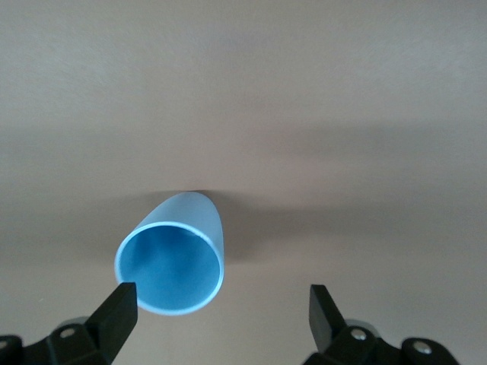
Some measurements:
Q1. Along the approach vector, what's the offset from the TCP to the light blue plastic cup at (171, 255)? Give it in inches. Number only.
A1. 4.7

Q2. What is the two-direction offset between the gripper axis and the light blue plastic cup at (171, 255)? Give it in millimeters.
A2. 60 to the left, 24 down

